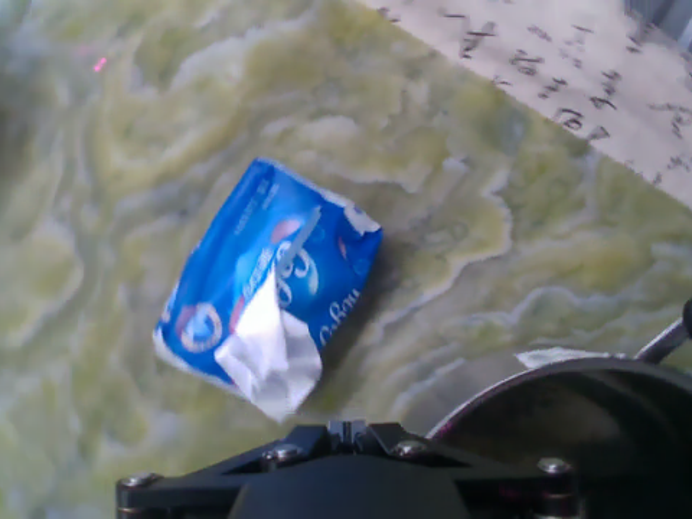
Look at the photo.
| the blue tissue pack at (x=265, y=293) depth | 40.5 cm |
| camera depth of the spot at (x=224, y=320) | 41.5 cm |
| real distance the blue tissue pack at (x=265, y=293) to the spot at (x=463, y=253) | 14.6 cm |
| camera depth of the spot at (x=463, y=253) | 45.9 cm |
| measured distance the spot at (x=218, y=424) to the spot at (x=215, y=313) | 9.1 cm |
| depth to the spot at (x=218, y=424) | 45.9 cm |
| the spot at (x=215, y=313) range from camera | 41.8 cm |
